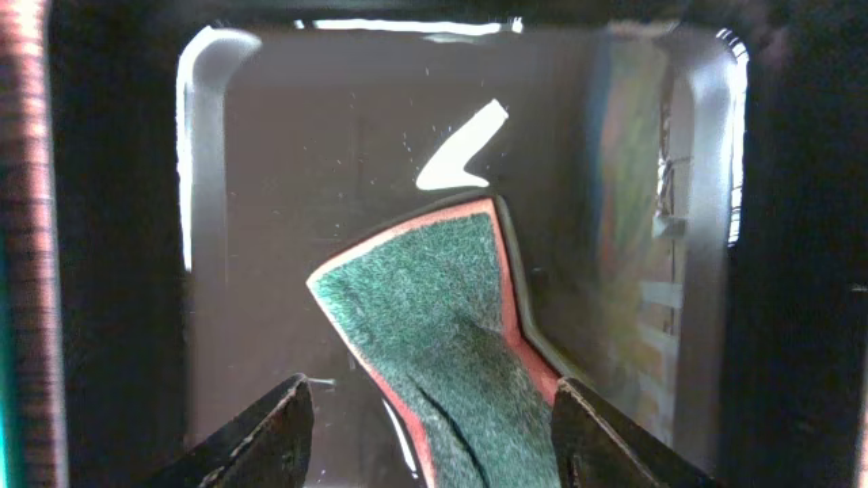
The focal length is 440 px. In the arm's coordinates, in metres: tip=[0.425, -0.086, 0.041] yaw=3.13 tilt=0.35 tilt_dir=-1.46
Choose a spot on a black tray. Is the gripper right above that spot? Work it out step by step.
Black tray: pixel (312, 161)
Going straight down, the gripper lands at: (433, 365)
Offset right in the image ≈ -0.040 m
Offset up in the image ≈ 0.057 m
Image right, in the arm's axes = (cos(yaw), sin(yaw)) = (cos(3.13), sin(3.13)) = (-1.000, 0.012)
Image up, in the arm's axes = (-sin(yaw), cos(yaw)) = (-0.012, -1.000)
Move = offset right × image right + offset up × image up = -0.040 × (-1.000, 0.012) + 0.057 × (-0.012, -1.000) = (0.039, -0.057) m
New position = tip + move = (0.425, -0.086) + (0.039, -0.057) = (0.464, -0.143) m
Length of the move = √(0.039² + (-0.057)²) = 0.069 m
Lined up (within 0.02 m)? 0.069 ≥ 0.02, so no
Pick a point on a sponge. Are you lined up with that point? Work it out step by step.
Sponge: pixel (433, 293)
Going straight down, the gripper lands at: (433, 365)
Offset right in the image ≈ 0.000 m
Offset up in the image ≈ 0.019 m
Image right, in the arm's axes = (cos(yaw), sin(yaw)) = (cos(3.13), sin(3.13)) = (-1.000, 0.012)
Image up, in the arm's axes = (-sin(yaw), cos(yaw)) = (-0.012, -1.000)
Move = offset right × image right + offset up × image up = 0.000 × (-1.000, 0.012) + 0.019 × (-0.012, -1.000) = (0.000, -0.019) m
New position = tip + move = (0.425, -0.086) + (0.000, -0.019) = (0.425, -0.105) m
Length of the move = √(0.000² + (-0.019)²) = 0.019 m
Lined up (within 0.02 m)? 0.019 < 0.02, so yes
